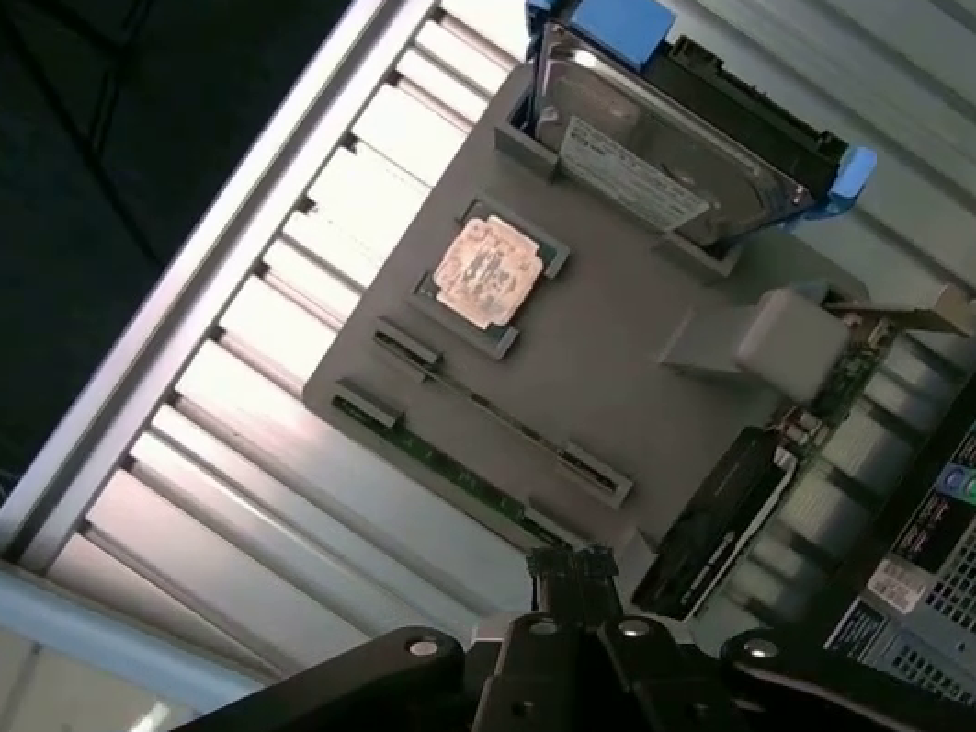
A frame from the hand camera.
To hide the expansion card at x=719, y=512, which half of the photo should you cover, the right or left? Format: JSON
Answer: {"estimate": "right"}
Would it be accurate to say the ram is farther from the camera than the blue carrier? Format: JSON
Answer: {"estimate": "yes"}
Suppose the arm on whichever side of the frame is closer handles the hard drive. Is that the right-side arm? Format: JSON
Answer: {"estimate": "yes"}
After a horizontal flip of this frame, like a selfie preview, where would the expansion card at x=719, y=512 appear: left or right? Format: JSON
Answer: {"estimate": "left"}
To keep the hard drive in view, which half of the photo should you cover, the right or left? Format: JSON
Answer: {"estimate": "left"}
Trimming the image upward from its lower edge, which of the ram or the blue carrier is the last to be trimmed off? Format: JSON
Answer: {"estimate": "the blue carrier"}
